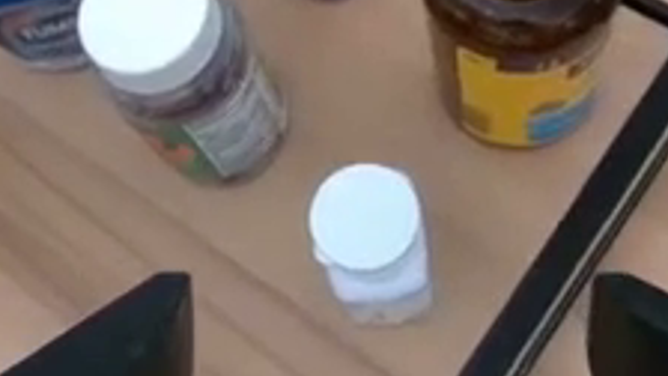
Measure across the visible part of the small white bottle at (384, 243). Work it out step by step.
Actual size ≈ 4.0 cm
Opposite edges: (313, 252), (426, 238)
Size in pixels = √((426 - 313)² + (252 - 238)²) = 114 px
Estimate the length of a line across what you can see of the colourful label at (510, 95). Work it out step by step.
Actual size ≈ 5.3 cm
Opposite edges: (457, 101), (593, 87)
Size in pixels = √((593 - 457)² + (101 - 87)²) = 137 px
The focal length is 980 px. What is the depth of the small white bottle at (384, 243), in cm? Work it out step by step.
Depth = focal length × actual size / size in pixels = 980 × 4.0 / 114 = 34.4 cm
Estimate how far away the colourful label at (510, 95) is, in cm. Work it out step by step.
Depth = focal length × actual size / size in pixels = 980 × 5.3 / 137 = 37.9 cm
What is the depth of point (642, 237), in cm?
45.0
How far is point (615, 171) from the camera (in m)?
0.28
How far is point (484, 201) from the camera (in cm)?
42.3
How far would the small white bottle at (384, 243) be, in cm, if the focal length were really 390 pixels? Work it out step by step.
Depth = focal length × actual size / size in pixels = 390 × 4.0 / 114 = 13.7 cm
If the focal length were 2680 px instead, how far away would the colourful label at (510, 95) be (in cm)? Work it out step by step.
Depth = focal length × actual size / size in pixels = 2680 × 5.3 / 137 = 103.7 cm
